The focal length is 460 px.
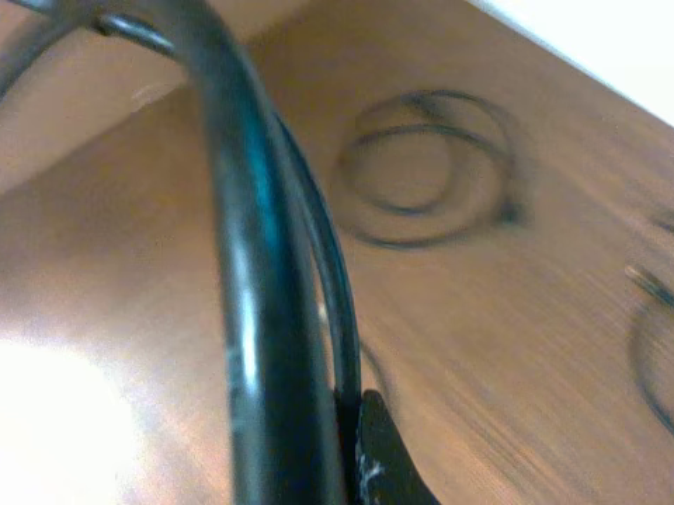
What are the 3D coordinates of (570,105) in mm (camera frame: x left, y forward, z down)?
(-279, 530, -175)

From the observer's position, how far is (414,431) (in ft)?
1.26

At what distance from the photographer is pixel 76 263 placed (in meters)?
0.47

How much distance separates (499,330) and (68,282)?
1.387 feet

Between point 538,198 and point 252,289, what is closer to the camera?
point 252,289

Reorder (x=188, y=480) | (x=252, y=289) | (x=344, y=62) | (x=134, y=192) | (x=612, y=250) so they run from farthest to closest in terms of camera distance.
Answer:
(x=344, y=62), (x=134, y=192), (x=612, y=250), (x=188, y=480), (x=252, y=289)

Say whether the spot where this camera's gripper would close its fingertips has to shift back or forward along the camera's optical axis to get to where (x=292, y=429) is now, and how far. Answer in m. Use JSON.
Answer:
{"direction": "back", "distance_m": 0.043}

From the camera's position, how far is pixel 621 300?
424mm

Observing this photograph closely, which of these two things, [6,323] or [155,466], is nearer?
[155,466]

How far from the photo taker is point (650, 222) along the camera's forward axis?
45.8cm

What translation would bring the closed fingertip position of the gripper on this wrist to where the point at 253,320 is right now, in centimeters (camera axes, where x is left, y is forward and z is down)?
(1.3, -3.8, -2.5)

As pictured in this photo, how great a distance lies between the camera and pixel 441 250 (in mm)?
457

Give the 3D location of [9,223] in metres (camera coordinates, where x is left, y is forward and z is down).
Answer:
(0.348, 0.496, -0.031)

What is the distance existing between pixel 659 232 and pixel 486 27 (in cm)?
33.8

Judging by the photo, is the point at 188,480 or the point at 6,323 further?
the point at 6,323

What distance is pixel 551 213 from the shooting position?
0.47m

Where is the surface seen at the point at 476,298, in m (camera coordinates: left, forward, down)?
(-0.135, 0.433, 0.044)

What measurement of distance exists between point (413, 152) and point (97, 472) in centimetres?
43.1

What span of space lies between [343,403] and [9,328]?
479mm

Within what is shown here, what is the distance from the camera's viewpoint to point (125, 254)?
0.47 meters

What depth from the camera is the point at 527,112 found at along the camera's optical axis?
1.732 ft

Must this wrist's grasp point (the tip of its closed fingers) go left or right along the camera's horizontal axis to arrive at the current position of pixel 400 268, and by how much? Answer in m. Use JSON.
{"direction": "right", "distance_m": 0.060}

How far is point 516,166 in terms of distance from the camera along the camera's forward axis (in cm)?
49.6

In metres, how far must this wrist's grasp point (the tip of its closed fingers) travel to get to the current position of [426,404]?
0.32

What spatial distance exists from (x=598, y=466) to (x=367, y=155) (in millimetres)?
371

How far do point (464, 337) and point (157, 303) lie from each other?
294 mm

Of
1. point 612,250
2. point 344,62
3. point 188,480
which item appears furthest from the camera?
point 344,62
